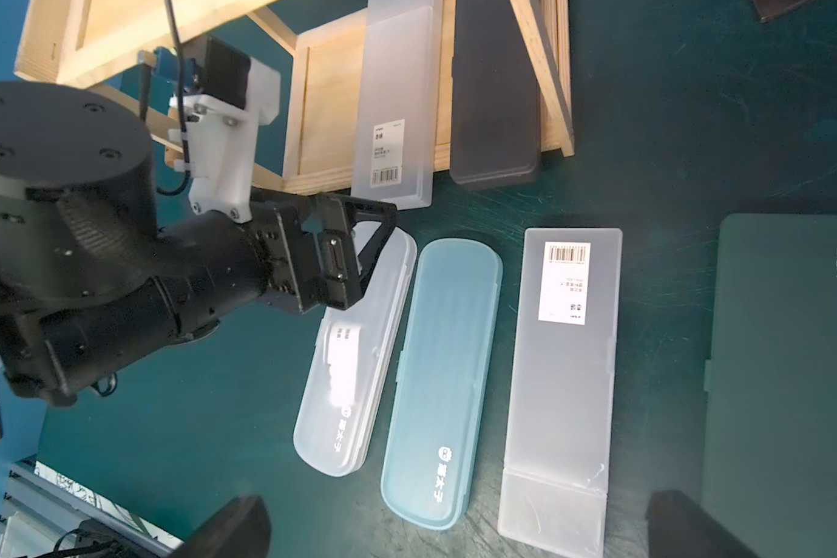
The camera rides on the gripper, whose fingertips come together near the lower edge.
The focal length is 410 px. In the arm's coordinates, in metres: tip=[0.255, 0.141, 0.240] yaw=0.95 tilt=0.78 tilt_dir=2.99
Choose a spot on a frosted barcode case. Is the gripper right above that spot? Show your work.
Frosted barcode case: pixel (552, 515)
Where the gripper would land: (573, 437)
Gap right in the picture ~ -0.017 m
Gap up in the picture ~ -0.049 m
Picture right, in the arm's axes = (cos(yaw), sin(yaw)) = (cos(0.95), sin(0.95)) = (0.582, 0.813)
Picture up, in the arm's axes = (-sin(yaw), cos(yaw)) = (-0.813, 0.582)
Move = gap right * picture right + gap up * picture up = -0.017 * (0.582, 0.813) + (-0.049) * (-0.813, 0.582) = (0.030, -0.042) m
Target = tip + move = (0.255, 0.141) + (0.030, -0.042) = (0.285, 0.099) m
Length of the move = sqrt(0.030**2 + (-0.042)**2) = 0.052 m
Lined up (within 0.02 m)? 0.052 >= 0.02, so no
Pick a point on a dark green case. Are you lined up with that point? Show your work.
Dark green case: pixel (782, 365)
Where the gripper would land: (573, 437)
Gap right in the picture ~ 0.123 m
Gap up in the picture ~ 0.043 m
Picture right, in the arm's axes = (cos(yaw), sin(yaw)) = (cos(0.95), sin(0.95)) = (0.582, 0.813)
Picture up, in the arm's axes = (-sin(yaw), cos(yaw)) = (-0.813, 0.582)
Move = gap right * picture right + gap up * picture up = 0.123 * (0.582, 0.813) + 0.043 * (-0.813, 0.582) = (0.037, 0.125) m
Target = tip + move = (0.255, 0.141) + (0.037, 0.125) = (0.292, 0.266) m
Length of the move = sqrt(0.037**2 + 0.125**2) = 0.130 m
Lined up (within 0.02 m)? 0.130 >= 0.02, so no
